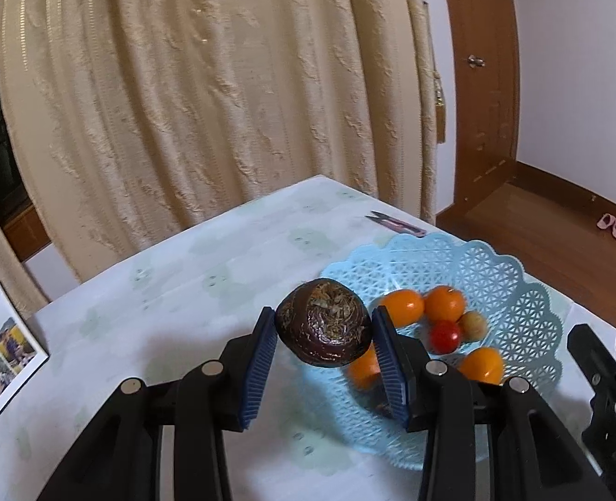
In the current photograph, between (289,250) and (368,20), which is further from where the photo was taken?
(368,20)

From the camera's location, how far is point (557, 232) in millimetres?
1280

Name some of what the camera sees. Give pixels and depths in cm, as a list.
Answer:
- red fruit (444,336): 20.1 cm
- small tan fruit (473,324): 20.1 cm
- light-blue lattice basket (512,269): 20.5 cm
- round dark-brown fruit (323,329): 10.5 cm

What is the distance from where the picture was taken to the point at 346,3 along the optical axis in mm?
525

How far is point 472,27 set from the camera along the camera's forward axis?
0.931m

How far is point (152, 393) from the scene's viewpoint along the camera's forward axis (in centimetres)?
7.0

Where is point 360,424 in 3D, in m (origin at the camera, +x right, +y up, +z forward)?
(0.032, -0.111, 0.155)

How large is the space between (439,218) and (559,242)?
843mm

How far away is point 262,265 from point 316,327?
0.861 feet

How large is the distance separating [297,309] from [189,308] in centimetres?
25.6

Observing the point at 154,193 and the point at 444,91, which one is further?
the point at 444,91

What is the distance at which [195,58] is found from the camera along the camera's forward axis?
1.593 ft

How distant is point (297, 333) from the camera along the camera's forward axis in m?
0.107

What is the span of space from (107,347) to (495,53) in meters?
2.044

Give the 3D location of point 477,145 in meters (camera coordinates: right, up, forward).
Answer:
(0.967, 0.604, 1.344)

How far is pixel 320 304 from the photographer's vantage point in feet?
0.361

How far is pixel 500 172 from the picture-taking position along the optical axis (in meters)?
1.665

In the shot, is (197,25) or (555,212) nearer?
(197,25)
